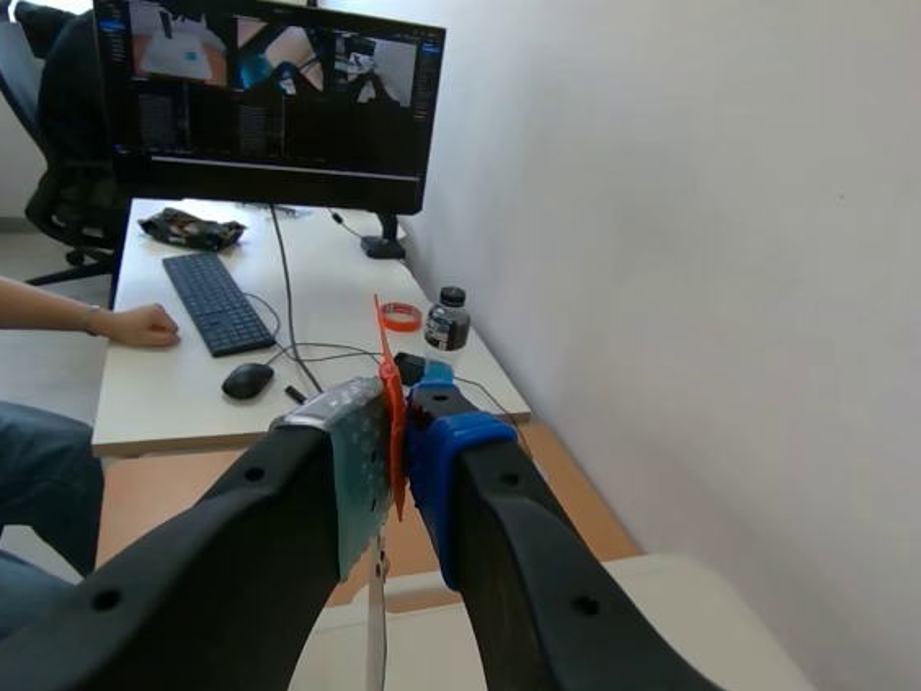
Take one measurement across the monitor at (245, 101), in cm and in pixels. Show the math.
Actual span ≈ 59.7 cm
Edges: (102, 77), (431, 134)
Apparent span = sqrt((431 - 102)^2 + (134 - 77)^2) = 334 px
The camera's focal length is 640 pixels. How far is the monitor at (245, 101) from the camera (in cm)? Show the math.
Distance from the camera = focal length * actual span / apparent span = 640 * 59.7 / 334 = 114.4 cm
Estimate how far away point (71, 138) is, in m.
2.054
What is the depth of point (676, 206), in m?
0.806
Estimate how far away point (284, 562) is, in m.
0.089
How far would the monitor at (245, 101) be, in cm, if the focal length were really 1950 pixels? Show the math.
Distance from the camera = focal length * actual span / apparent span = 1950 * 59.7 / 334 = 348.5 cm
